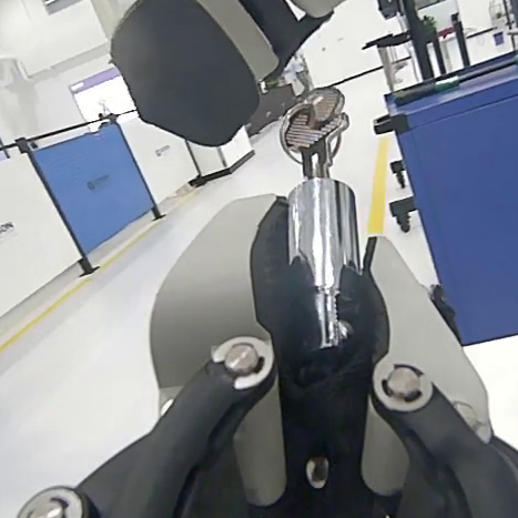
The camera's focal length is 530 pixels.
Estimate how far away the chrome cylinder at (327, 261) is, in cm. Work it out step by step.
Real size ≈ 1.7 cm
Endpoints: (292, 265), (359, 259)
Size in pixels = sqrt((359 - 292)^2 + (265 - 259)^2) = 67 px
Depth = focal length * real size / size in pixels = 530 * 1.7 / 67 = 13.4 cm
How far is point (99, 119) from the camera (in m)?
5.088
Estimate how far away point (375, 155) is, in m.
4.604
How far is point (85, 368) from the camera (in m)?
2.544
